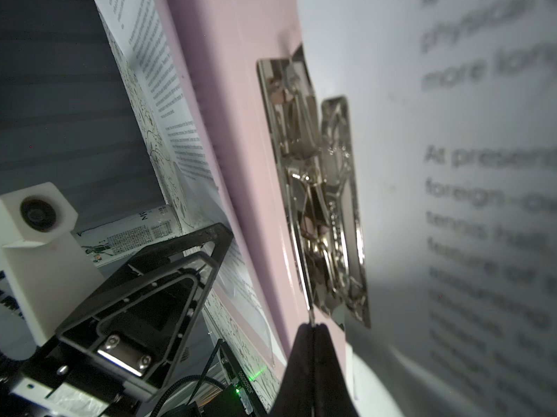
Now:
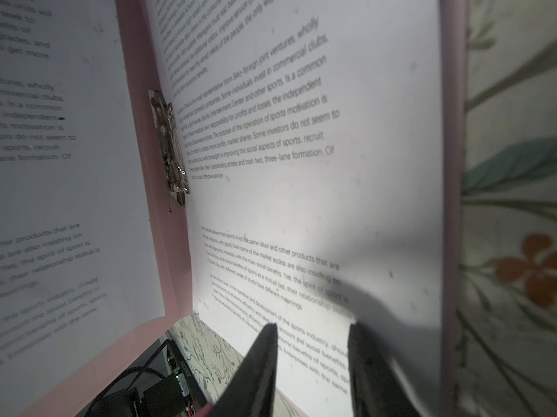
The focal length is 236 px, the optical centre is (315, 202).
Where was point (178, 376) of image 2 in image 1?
[238, 390]
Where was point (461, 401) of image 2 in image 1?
out of view
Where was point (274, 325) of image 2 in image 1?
moved
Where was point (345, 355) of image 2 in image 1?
out of view
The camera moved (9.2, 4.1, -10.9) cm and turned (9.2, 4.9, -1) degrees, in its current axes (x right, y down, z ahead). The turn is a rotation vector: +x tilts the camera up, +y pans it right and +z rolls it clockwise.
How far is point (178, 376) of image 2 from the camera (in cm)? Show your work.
Match in image 1: (238, 390)
Lens distortion: small, but non-square pixels can throw off triangulation
Depth by eye ≈ 42.8 cm
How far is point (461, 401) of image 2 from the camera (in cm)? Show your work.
Match in image 1: out of view, so can't triangulate
Depth by eye ≈ 7.1 cm
